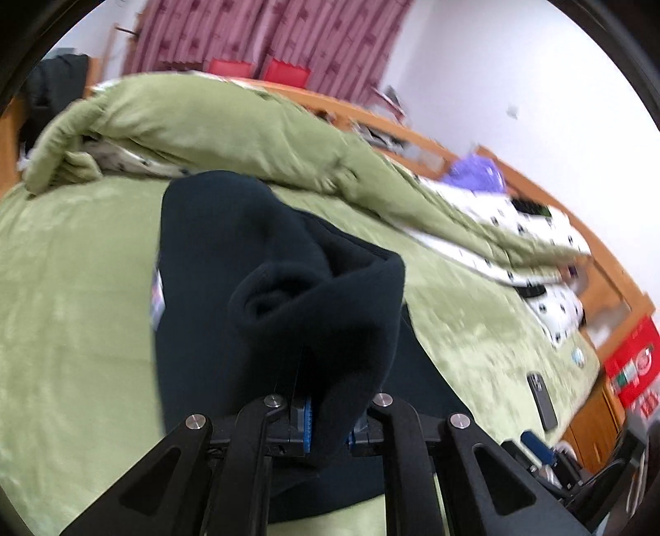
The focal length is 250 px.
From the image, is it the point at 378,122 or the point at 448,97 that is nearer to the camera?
the point at 378,122

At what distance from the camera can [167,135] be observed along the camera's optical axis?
0.394 meters

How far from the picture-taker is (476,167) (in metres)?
1.036

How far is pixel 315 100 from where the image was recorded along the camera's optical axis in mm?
783

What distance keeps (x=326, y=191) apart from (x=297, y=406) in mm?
641

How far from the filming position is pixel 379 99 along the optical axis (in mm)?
1680

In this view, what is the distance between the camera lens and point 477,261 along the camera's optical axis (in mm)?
657

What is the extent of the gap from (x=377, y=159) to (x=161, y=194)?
1.834 ft

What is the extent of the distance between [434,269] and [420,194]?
0.739ft

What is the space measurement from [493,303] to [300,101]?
3.080 ft

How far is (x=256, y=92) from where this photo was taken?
545 mm

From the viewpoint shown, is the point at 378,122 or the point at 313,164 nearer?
the point at 313,164

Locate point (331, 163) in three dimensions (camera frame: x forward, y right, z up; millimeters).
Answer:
(610, 13, 323)

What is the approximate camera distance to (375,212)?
68.5 centimetres

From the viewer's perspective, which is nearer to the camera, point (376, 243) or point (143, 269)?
point (143, 269)

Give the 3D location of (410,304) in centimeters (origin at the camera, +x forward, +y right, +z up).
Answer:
(43.3, 14.9, -3.0)

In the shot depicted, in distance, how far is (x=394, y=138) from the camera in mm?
1854
